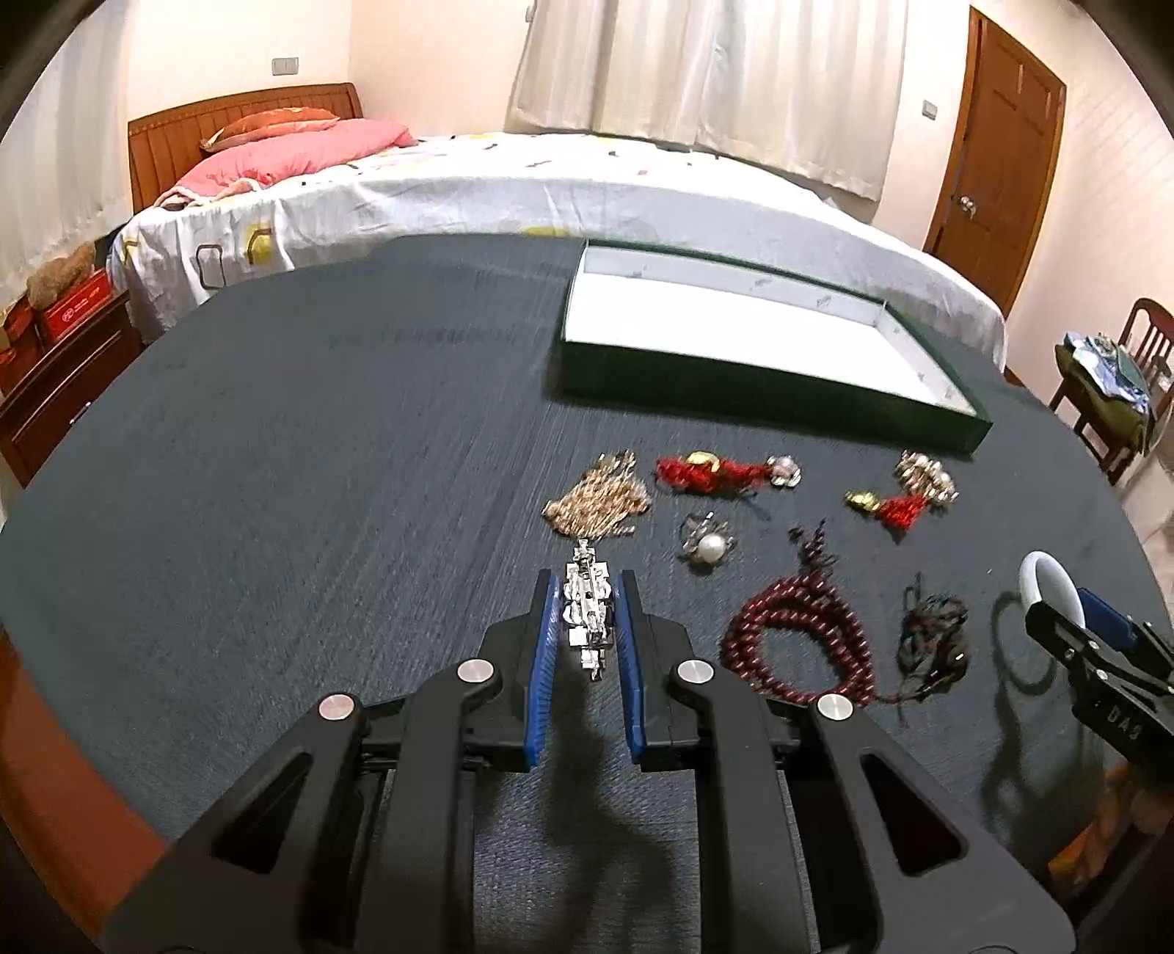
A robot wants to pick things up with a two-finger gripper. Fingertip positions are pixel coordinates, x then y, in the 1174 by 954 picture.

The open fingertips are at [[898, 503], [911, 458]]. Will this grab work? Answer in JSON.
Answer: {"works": false, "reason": "finger_hits_object"}

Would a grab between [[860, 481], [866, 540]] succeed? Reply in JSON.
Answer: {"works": false, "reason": "slips"}

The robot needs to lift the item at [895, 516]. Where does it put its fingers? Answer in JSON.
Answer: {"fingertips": [[886, 545], [909, 492]]}

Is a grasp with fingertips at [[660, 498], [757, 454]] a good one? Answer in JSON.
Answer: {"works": false, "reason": "slips"}

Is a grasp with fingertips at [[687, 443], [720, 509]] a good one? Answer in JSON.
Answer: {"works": true}

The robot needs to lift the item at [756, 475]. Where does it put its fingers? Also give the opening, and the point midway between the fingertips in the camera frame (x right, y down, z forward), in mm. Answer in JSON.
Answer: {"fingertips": [[688, 524], [726, 443]], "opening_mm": 63, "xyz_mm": [58, 3, 212]}

